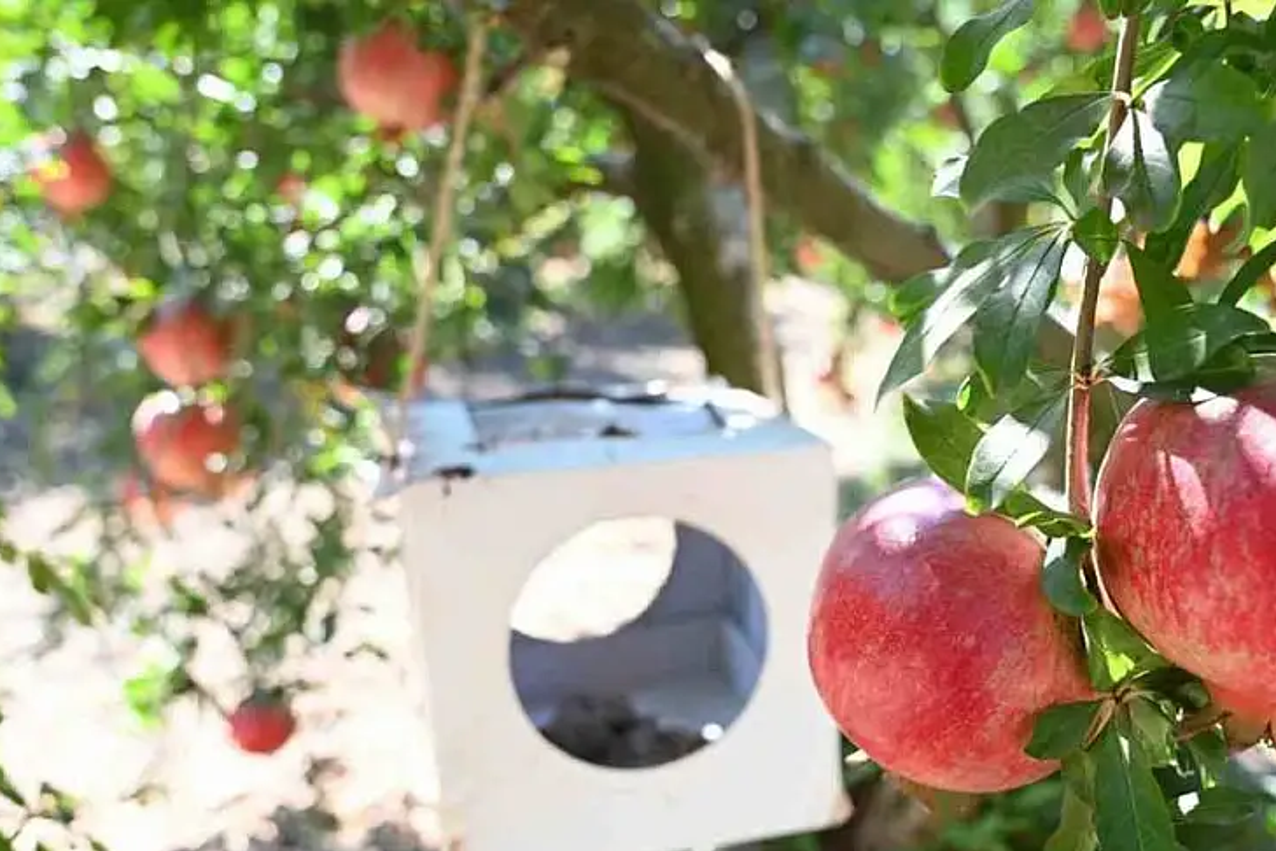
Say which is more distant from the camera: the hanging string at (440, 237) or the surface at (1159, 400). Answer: The hanging string at (440, 237).
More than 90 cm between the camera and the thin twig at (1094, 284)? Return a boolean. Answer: False
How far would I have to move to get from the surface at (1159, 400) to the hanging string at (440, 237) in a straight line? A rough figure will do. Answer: 42 cm.
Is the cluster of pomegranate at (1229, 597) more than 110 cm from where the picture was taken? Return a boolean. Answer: False
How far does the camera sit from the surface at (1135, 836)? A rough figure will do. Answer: 53 cm.
